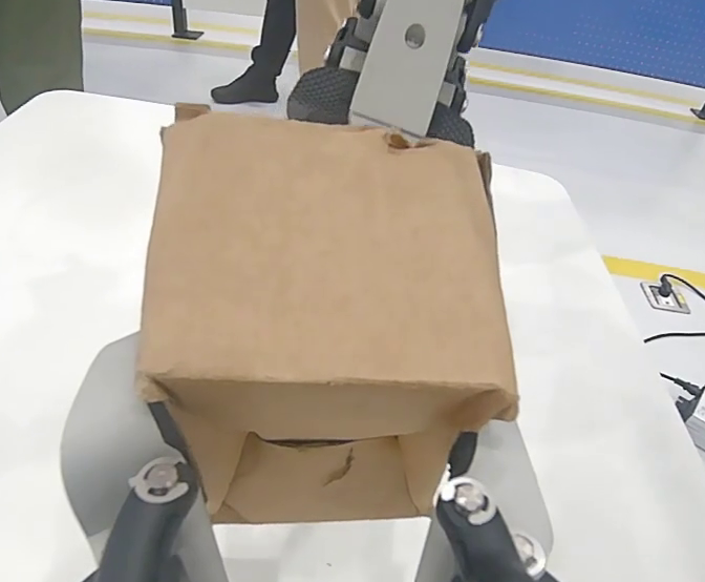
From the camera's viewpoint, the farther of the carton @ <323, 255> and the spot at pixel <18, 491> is the spot at pixel <18, 491>.
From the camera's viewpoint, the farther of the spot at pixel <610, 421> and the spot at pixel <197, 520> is the spot at pixel <610, 421>.
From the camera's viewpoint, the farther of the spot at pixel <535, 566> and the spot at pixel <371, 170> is the spot at pixel <371, 170>.
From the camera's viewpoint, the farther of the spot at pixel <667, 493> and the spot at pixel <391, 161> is the spot at pixel <667, 493>.
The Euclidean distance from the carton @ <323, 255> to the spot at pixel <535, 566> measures 6.9 centimeters.
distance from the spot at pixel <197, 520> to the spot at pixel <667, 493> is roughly 30.6 centimeters
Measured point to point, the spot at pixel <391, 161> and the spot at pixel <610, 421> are 28.2 centimeters apart.
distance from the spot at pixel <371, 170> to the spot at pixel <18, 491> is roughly 22.7 centimeters
